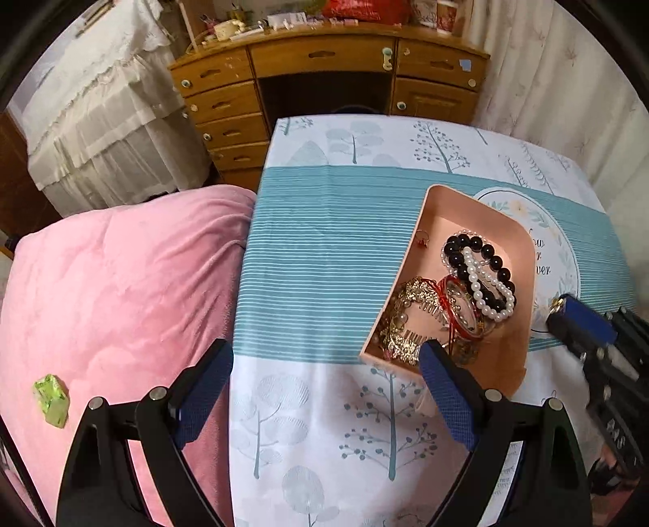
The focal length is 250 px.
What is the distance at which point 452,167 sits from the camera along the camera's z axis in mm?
280

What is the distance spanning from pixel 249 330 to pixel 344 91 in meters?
0.894

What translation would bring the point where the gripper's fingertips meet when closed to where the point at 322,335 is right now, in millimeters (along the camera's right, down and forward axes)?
(0, 17, 78)

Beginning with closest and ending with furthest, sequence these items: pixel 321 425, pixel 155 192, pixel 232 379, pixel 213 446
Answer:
pixel 321 425
pixel 232 379
pixel 213 446
pixel 155 192

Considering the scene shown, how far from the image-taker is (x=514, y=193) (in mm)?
258

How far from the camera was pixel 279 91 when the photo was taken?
0.736 metres

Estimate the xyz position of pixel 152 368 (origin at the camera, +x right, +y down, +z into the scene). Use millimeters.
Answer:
(-288, 157, 327)

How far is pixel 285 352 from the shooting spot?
20.5 cm

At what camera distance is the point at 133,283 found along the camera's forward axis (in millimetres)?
387

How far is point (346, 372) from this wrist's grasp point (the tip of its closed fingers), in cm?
8.1

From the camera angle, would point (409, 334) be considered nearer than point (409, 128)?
Yes

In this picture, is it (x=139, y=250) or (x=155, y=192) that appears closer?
(x=139, y=250)

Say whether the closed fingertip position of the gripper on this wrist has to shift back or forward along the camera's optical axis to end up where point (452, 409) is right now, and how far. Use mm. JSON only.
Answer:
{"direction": "back", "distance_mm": 61}

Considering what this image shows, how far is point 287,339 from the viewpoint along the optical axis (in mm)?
210

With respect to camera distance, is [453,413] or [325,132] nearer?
[453,413]

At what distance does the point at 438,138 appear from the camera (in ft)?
1.008

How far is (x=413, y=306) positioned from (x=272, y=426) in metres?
0.161

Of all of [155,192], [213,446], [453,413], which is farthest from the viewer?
[155,192]

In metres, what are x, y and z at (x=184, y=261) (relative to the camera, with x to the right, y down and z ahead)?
(-0.251, -0.025, 0.401)

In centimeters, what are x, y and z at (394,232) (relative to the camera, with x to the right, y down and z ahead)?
(7.2, -4.3, 24.4)

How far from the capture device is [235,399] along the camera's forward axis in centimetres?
19.0

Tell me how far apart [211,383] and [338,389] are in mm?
131

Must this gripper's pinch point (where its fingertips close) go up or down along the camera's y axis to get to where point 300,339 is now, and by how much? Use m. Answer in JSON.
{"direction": "down", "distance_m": 0.020}

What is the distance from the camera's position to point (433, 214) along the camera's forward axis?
242 mm

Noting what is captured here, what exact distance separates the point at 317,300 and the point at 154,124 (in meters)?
1.064

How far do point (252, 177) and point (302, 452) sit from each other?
1241 millimetres

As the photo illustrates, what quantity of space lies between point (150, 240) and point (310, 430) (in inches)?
18.50
